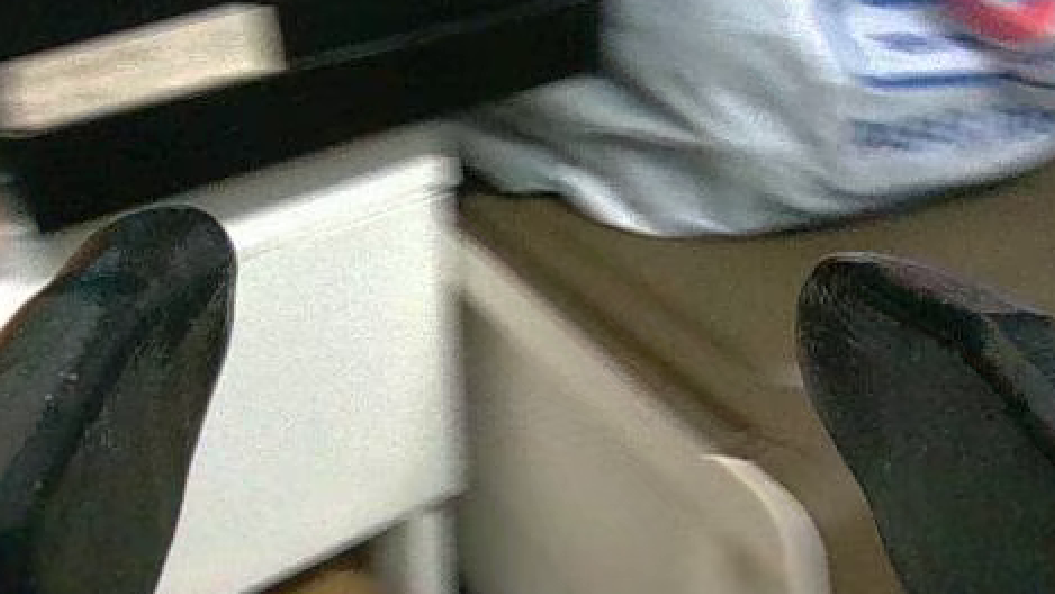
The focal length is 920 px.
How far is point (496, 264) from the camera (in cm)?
33.7
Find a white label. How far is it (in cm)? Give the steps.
Pixel: (176, 57)
Endpoints: (123, 33), (141, 105)
Size in the image = sqrt((141 - 123)^2 + (105 - 33)^2) = 74 px
Physical size: about 2.0 cm
Depth = focal length * physical size / size in the image = 920 * 2.0 / 74 = 24.9 cm
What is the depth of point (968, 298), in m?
0.08
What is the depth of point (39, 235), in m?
0.25
